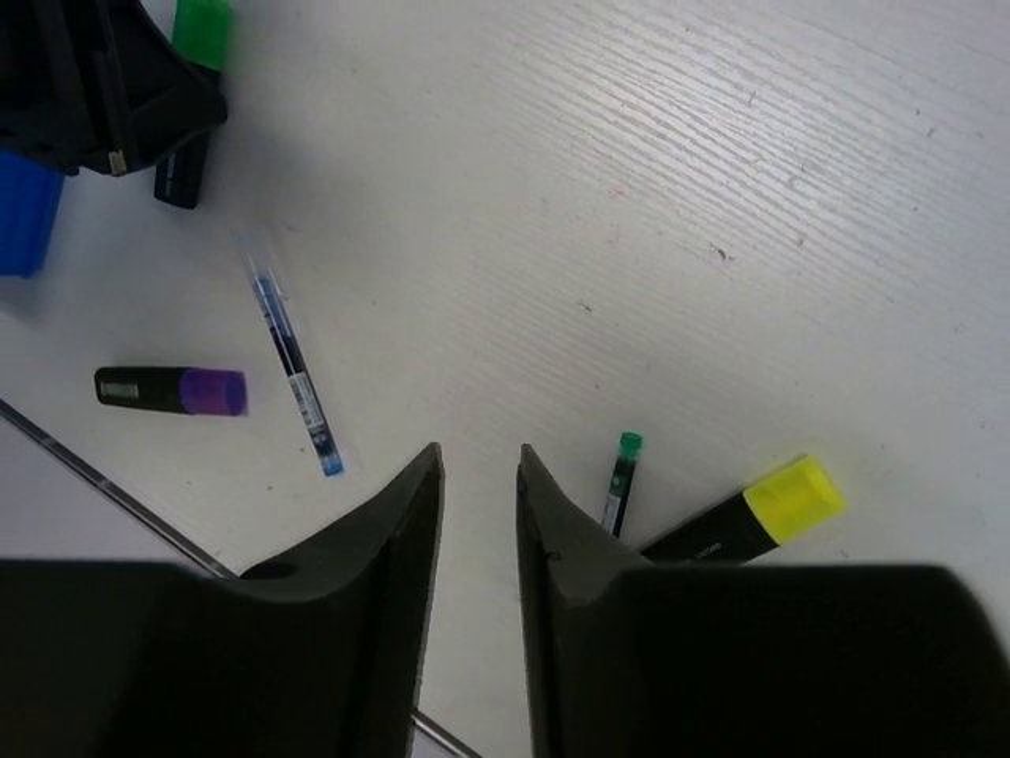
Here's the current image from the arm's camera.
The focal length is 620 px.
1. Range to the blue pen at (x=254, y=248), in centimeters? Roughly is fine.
around 33cm
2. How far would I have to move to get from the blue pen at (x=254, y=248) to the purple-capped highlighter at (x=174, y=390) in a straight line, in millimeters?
around 93mm
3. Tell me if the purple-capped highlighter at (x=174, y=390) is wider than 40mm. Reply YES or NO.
NO
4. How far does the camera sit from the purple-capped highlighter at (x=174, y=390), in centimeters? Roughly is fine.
around 35cm
